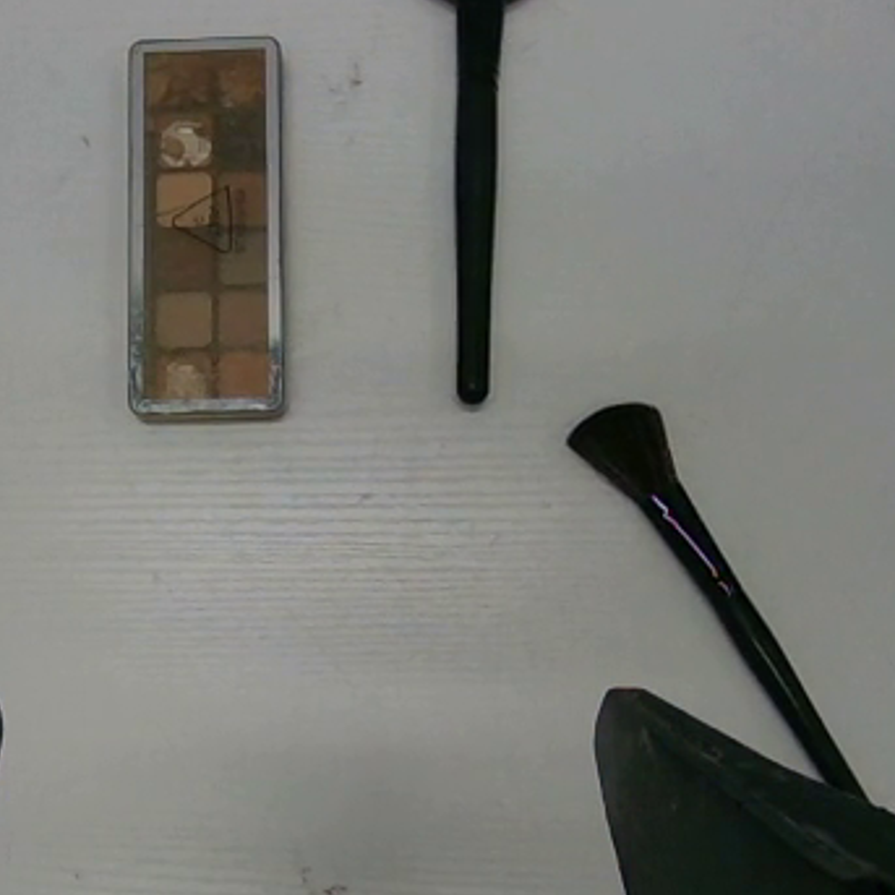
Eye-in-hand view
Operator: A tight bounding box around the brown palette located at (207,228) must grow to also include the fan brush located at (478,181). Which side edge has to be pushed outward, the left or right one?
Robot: right
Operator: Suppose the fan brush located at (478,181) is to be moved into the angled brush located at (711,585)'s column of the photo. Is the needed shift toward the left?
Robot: no
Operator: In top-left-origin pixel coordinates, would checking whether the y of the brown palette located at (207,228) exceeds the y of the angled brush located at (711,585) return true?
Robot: no
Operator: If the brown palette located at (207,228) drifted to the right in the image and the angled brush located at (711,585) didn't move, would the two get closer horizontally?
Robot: yes
